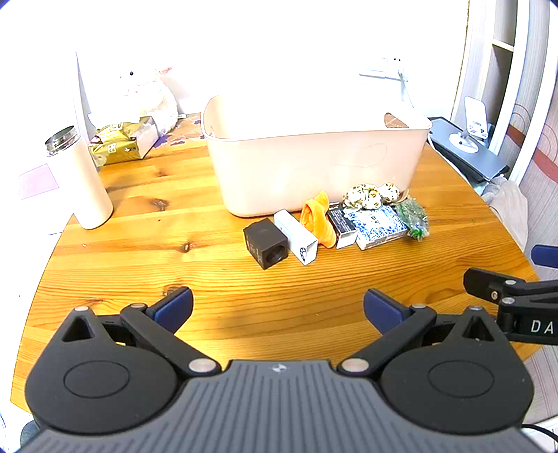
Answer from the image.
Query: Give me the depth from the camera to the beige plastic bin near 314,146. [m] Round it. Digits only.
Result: 0.26
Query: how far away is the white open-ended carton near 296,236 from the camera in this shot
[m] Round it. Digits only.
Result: 0.27
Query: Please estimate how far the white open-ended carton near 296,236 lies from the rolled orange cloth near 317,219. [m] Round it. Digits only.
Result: 0.03
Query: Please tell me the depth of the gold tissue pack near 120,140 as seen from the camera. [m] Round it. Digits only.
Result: 0.45
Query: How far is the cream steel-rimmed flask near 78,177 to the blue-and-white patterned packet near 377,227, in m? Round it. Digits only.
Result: 0.40
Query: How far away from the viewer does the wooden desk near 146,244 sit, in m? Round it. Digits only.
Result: 0.31
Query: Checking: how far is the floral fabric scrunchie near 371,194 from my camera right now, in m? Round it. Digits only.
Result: 0.29
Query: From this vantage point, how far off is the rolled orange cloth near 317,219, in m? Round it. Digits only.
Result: 0.28
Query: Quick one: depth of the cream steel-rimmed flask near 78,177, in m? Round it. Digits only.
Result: 0.28
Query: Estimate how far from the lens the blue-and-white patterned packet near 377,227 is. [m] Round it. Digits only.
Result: 0.29
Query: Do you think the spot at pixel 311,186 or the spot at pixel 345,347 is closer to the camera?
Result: spot at pixel 345,347
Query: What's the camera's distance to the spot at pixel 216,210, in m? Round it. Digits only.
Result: 0.35
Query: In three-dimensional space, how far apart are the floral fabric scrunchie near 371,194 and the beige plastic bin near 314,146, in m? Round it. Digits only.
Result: 0.09
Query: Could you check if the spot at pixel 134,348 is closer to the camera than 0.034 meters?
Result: No
